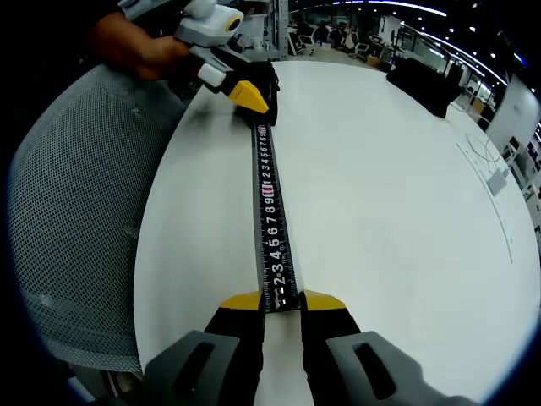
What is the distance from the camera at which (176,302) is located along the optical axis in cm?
12.2

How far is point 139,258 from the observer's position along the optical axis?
0.463 ft

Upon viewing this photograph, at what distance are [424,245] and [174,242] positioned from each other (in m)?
0.254

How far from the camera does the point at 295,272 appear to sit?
0.443 feet

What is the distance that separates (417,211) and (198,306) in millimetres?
240

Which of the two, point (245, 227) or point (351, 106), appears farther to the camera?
point (351, 106)

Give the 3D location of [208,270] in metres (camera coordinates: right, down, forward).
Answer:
(-0.058, 0.053, 0.138)

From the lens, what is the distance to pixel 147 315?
0.368ft

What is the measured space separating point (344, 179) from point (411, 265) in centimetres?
11.4

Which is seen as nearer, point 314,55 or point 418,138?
point 418,138

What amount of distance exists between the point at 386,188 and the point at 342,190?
0.057 m

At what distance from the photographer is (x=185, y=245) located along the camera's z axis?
14.9 cm

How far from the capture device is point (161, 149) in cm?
24.6

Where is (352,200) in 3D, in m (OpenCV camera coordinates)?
(0.075, -0.008, 0.168)

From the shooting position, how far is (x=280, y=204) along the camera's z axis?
157 millimetres

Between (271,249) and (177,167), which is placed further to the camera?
(177,167)

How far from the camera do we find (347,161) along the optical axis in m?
0.195

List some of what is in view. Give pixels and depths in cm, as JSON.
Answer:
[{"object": "blade", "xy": [270, 212], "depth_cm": 15.1}]
